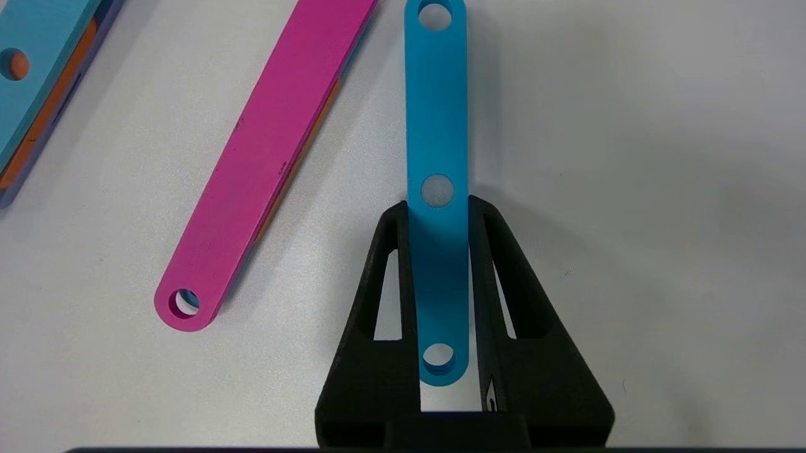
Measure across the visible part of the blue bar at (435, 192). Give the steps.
Real span ≈ 1.8 cm
Opposite edges: (407, 193), (469, 192)
Apparent span = √((469 - 407)² + (193 - 192)²) = 62 px
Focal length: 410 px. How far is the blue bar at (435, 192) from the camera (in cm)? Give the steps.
Depth = focal length × real span / apparent span = 410 × 1.8 / 62 = 11.9 cm
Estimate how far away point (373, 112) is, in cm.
13.2
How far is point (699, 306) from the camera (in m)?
0.14
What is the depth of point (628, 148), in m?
0.13
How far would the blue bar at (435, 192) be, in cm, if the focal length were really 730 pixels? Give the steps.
Depth = focal length × real span / apparent span = 730 × 1.8 / 62 = 21.2 cm
